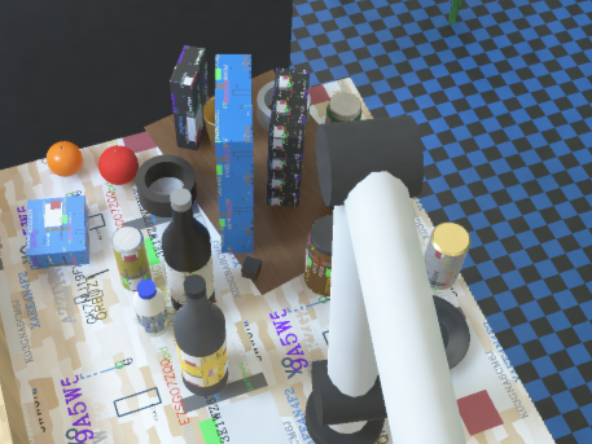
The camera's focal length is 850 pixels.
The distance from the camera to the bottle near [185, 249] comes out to one hundred twenty-seven centimetres.
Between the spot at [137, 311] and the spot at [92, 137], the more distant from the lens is the spot at [92, 137].
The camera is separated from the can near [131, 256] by one hundred thirty-six centimetres.
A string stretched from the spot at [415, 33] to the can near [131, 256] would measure one hundred seventy-one centimetres.
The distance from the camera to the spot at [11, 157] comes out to two hundred eight centimetres.
